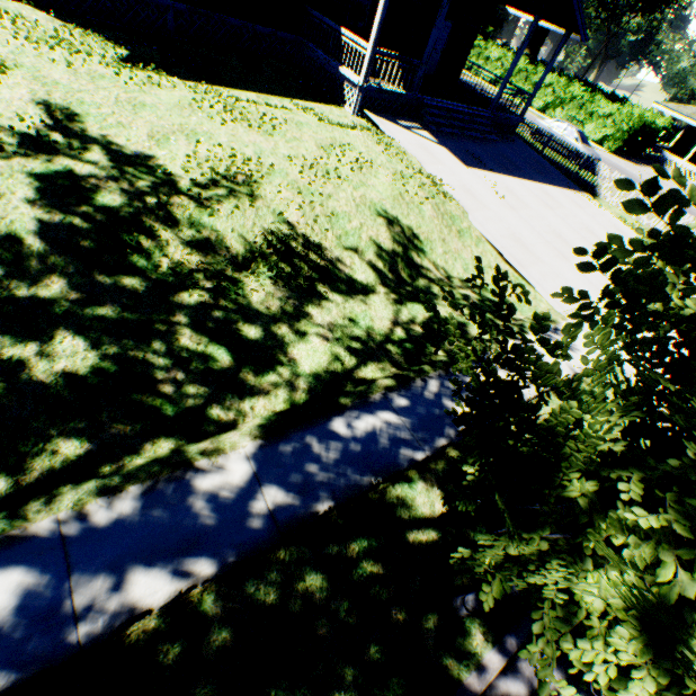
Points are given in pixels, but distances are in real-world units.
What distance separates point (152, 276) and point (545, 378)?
19.3ft

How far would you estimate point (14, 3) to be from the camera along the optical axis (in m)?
10.1

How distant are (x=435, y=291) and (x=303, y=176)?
401 cm

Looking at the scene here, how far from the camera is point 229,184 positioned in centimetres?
729

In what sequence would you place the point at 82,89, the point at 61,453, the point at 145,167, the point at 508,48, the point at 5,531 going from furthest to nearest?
the point at 508,48 → the point at 82,89 → the point at 145,167 → the point at 61,453 → the point at 5,531

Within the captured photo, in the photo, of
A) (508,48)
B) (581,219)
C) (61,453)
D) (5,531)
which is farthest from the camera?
(508,48)

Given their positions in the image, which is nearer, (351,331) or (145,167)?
(351,331)

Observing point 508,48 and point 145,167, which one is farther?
point 508,48

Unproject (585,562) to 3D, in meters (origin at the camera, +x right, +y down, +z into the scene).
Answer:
(1.16, 1.05, 1.75)

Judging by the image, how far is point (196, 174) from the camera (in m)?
7.20

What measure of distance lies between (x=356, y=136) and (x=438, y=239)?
4629 millimetres

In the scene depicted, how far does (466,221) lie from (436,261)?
272 centimetres

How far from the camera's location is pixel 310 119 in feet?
35.6

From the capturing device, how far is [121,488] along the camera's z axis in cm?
372

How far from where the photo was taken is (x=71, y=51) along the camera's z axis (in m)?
8.87

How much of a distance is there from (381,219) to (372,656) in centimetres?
780

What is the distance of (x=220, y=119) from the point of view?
8.91 m

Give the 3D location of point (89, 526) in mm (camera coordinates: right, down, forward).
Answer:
(-2446, 1692, 3444)

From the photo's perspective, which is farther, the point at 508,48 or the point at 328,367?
the point at 508,48

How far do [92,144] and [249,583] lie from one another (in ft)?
25.8

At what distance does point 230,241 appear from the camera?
21.7ft

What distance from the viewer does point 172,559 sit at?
346cm

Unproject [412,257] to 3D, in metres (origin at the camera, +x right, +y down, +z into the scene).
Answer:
(1.52, -2.11, 8.38)
